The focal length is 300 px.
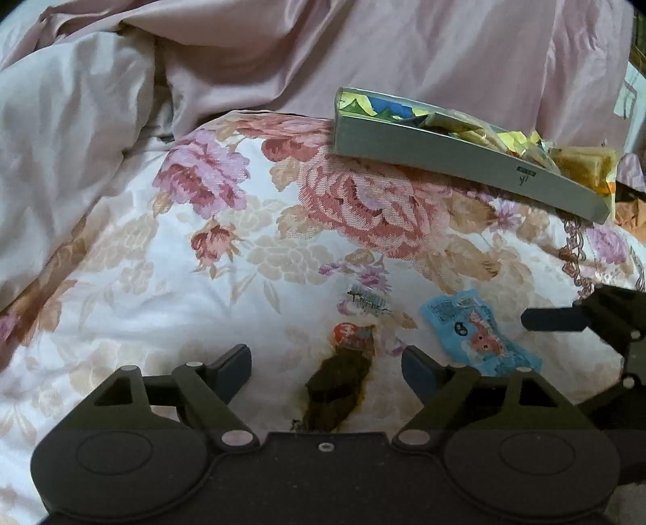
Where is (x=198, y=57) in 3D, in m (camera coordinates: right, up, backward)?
(-0.165, 0.285, -0.285)

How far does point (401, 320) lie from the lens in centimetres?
20.2

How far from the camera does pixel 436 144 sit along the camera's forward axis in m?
0.22

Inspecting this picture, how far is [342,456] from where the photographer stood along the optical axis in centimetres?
5.4

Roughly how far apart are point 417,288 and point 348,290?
0.183 feet

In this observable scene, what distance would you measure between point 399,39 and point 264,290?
53.2 cm

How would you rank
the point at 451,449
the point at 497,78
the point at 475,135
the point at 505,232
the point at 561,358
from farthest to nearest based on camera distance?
1. the point at 497,78
2. the point at 505,232
3. the point at 475,135
4. the point at 561,358
5. the point at 451,449

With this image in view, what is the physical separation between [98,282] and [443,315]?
260mm

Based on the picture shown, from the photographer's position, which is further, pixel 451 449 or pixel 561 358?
pixel 561 358

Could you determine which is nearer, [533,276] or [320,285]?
[320,285]

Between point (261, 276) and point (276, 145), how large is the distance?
0.13 metres

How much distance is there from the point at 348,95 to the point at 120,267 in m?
0.39

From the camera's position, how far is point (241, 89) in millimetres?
369

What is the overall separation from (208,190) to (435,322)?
22.3 centimetres

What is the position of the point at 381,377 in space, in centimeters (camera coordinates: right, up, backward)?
(3.2, -5.8, -16.7)

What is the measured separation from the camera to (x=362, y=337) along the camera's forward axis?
184mm

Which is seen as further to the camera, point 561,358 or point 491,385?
point 561,358

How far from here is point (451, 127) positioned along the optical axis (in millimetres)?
230

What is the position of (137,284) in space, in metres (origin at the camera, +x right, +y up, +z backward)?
(-0.141, -0.005, -0.194)

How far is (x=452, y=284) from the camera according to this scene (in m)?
0.23

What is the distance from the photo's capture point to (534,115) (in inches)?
20.69

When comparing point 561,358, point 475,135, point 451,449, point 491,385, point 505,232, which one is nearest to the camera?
point 451,449

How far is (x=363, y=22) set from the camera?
0.41 metres
